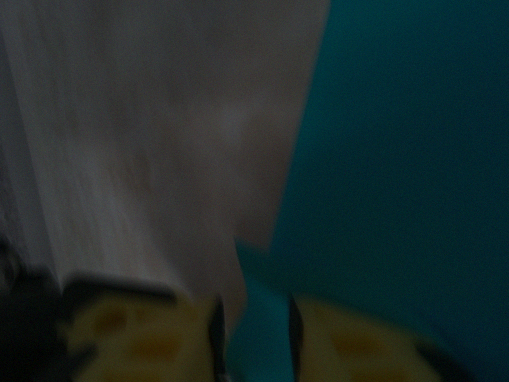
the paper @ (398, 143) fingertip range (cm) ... 6.1
